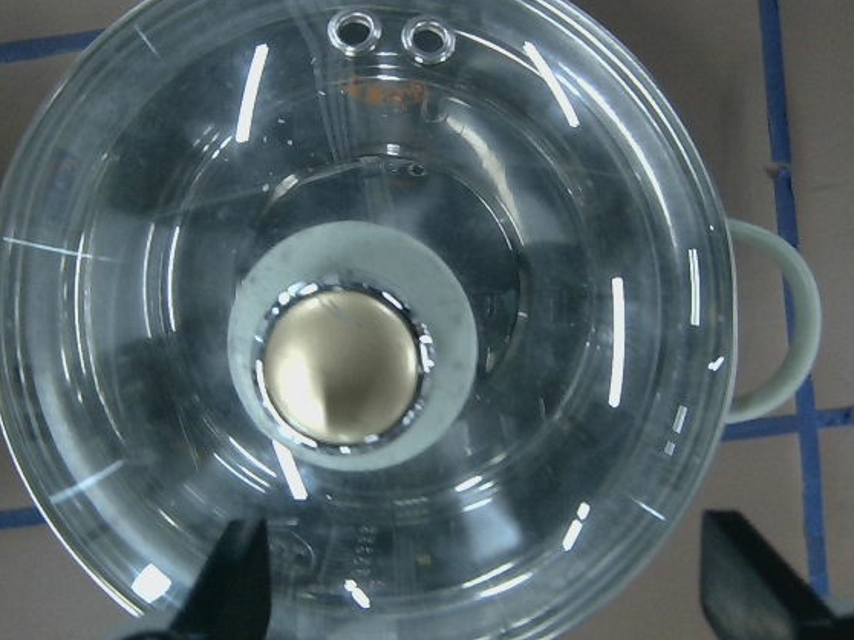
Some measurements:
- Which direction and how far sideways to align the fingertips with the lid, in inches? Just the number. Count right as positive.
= -1.2
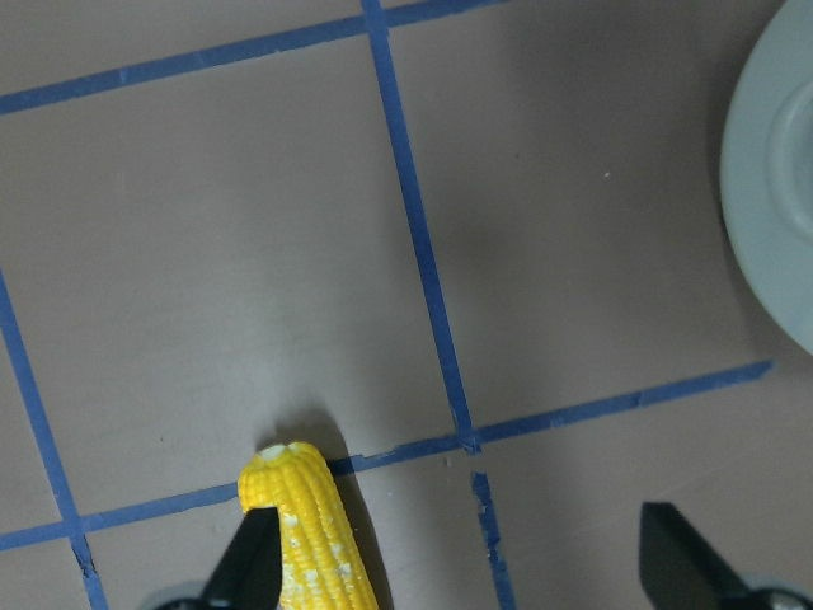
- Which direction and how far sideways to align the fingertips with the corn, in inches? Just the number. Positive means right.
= -2.9
